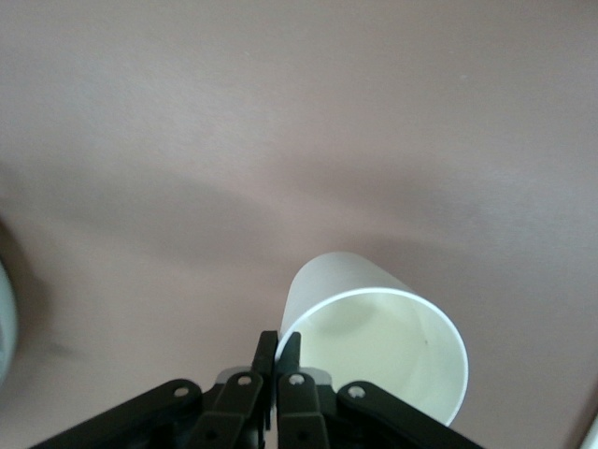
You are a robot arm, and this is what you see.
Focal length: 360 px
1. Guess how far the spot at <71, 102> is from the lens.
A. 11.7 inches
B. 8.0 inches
A. 11.7 inches
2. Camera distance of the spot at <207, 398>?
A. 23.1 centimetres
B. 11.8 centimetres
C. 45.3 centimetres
B. 11.8 centimetres
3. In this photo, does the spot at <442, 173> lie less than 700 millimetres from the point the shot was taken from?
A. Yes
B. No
A. Yes
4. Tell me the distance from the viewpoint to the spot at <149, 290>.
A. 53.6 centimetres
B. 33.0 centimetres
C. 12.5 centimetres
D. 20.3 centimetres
B. 33.0 centimetres
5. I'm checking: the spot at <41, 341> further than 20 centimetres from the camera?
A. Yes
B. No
A. Yes
